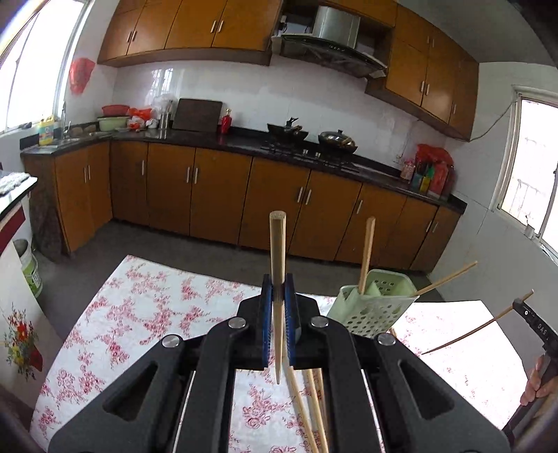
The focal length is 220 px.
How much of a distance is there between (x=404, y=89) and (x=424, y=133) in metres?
0.72

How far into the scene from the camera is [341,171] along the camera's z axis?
1333mm

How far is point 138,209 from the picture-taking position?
140.9cm

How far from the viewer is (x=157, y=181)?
1313 millimetres

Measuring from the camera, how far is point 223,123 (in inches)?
62.89

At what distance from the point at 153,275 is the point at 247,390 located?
0.29 meters

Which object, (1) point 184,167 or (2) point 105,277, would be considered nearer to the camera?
(2) point 105,277

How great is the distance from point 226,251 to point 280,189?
2.030 ft

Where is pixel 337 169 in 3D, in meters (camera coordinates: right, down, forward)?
(0.383, -0.371, 1.329)

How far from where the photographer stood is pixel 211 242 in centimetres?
162.1

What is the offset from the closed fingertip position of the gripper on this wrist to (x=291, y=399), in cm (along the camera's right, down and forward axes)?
(1.9, 21.5, 10.7)

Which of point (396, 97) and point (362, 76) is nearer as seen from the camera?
point (396, 97)

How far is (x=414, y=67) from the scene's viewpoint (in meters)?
1.10

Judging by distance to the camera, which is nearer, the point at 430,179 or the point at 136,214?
the point at 136,214

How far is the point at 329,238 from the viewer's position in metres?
1.56

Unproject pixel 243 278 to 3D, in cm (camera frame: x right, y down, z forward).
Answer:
(-22.6, 34.0, 136.1)

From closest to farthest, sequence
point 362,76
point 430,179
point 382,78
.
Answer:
point 382,78 → point 362,76 → point 430,179

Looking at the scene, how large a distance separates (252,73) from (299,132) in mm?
762

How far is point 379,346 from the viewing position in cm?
6.2

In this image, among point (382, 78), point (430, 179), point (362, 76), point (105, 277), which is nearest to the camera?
point (105, 277)

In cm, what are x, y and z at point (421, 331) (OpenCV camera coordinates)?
(35.2, 25.7, 39.5)

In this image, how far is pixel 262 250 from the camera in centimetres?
166.7

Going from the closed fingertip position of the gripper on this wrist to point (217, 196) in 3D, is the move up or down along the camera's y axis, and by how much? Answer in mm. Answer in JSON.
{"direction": "up", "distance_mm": 238}

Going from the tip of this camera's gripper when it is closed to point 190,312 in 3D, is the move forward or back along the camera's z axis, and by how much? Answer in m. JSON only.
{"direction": "forward", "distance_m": 0.207}

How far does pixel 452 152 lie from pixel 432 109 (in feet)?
2.23

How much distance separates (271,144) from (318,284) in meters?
1.07

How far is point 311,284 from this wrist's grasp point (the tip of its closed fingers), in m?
1.37
